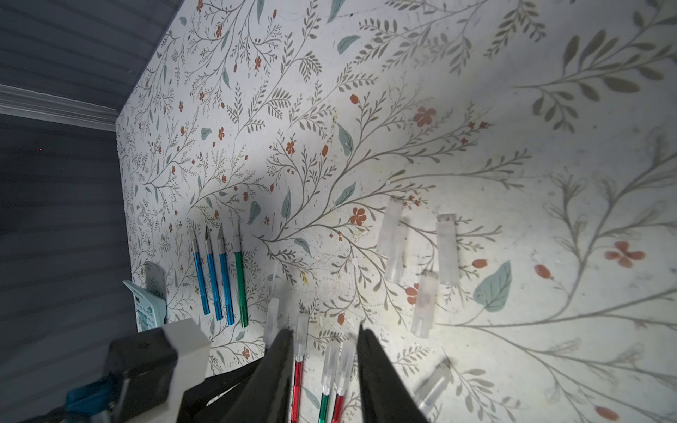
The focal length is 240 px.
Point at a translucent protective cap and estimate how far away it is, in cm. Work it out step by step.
Location: (344, 371)
Endpoints: (339, 395), (349, 341)
Apparent size = √((349 − 339)² + (395 − 341)²) = 55 px
Real size ≈ 5.2 cm
Depth = focal length × real size ÷ apparent size = 240 × 5.2 ÷ 55 = 22.7 cm
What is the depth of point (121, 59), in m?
0.538
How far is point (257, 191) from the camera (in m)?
0.295
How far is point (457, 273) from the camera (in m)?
0.158
